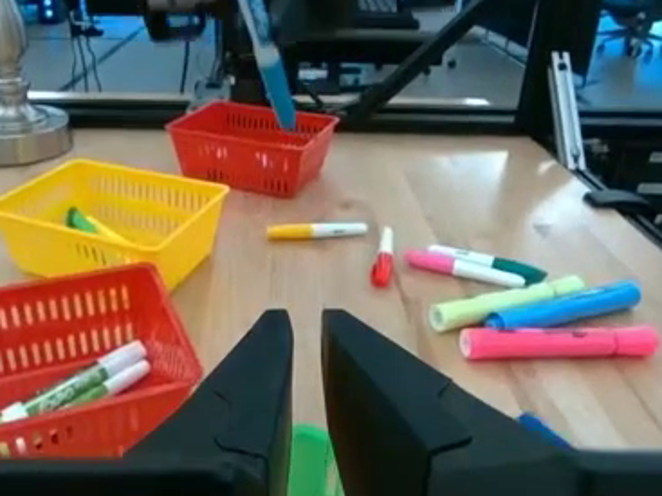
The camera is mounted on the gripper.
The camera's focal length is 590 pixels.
How far is the point at [403, 330] from where the picture was taken?
Answer: 40.5 centimetres
How far is the point at [17, 193] from where the picture was taken?
Answer: 42.2 centimetres
How far is the yellow basket near [112, 213] from where the picture was taken?
Answer: 48.9 centimetres
How far is the point at [493, 139] from where the picture was taken?
Answer: 76.8 centimetres
How far is the point at [455, 188] from where the picture was taken?
Answer: 62.2 centimetres
How far is the point at [92, 2] from where the picture was taken?
Answer: 104.5 centimetres
In this picture, how far from the camera is the point at [367, 486]?
Answer: 8.1 centimetres
